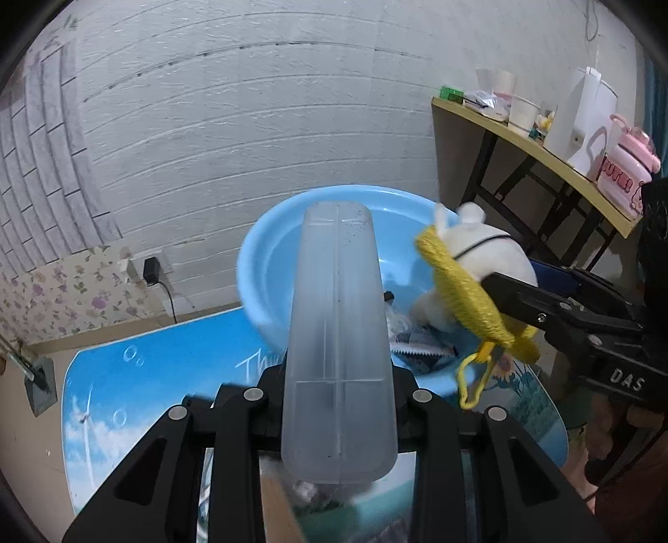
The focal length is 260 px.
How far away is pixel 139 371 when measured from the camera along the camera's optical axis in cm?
21.1

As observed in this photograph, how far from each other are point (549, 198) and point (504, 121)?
833 mm

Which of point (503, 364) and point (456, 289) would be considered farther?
point (503, 364)

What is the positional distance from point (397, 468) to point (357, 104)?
0.675m

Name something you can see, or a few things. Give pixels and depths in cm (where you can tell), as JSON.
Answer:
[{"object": "green box", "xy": [453, 94], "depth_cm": 48.8}, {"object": "long frosted translucent plastic case", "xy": [337, 334], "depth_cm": 7.7}, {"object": "wooden side table", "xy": [537, 149], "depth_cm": 32.6}, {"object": "pink bottle", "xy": [626, 171]}, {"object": "low table", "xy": [137, 376], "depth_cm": 20.6}, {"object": "crinkled foil packet", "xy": [421, 347]}]

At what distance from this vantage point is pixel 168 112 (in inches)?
14.50

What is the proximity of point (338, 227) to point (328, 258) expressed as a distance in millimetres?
18

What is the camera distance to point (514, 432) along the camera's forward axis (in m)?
0.047

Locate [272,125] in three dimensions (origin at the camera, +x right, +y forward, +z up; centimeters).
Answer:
(-14.0, 49.1, 34.7)

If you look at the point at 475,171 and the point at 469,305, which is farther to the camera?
the point at 475,171

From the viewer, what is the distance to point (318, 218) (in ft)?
0.369

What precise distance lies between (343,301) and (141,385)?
0.866 feet

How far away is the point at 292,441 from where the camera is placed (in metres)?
0.056

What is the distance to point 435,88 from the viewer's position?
514 mm

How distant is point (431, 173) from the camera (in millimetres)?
739

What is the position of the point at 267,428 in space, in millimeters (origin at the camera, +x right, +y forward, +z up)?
(-19, 60, -41)

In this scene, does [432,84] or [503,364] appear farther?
[432,84]

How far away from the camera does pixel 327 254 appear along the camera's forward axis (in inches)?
3.85
